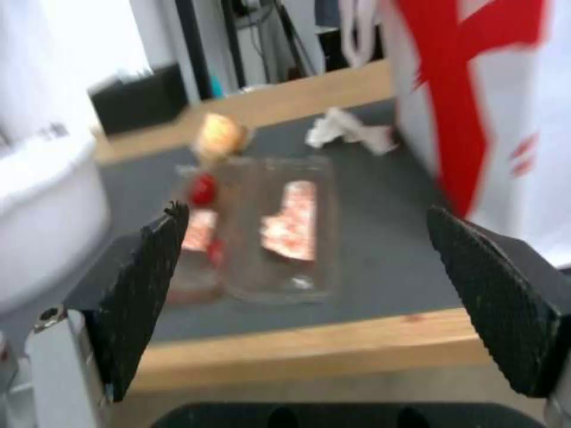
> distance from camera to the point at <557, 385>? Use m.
Approx. 0.070 metres.
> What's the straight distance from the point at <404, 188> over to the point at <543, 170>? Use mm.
Approx. 149 millimetres.
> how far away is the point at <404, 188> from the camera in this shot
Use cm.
Approx. 34.4 centimetres.
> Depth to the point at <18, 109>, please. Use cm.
Approx. 87.6 centimetres.
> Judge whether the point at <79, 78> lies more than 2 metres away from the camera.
No.
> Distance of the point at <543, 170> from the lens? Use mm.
Approx. 200 millimetres.
